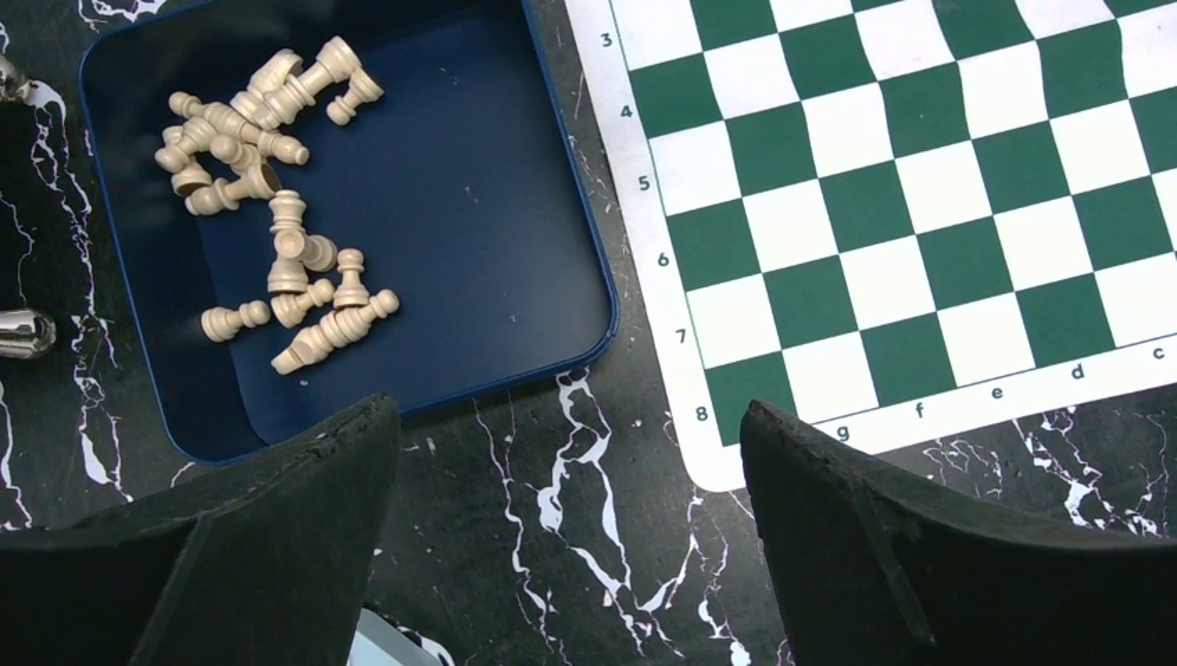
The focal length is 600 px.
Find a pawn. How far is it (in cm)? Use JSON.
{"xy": [222, 319], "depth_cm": 27.6}
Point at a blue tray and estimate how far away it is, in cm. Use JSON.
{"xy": [439, 186], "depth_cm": 28.8}
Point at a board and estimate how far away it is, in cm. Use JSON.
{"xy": [893, 163], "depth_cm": 28.0}
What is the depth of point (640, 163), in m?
0.28
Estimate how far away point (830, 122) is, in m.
0.28
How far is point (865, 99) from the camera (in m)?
0.28
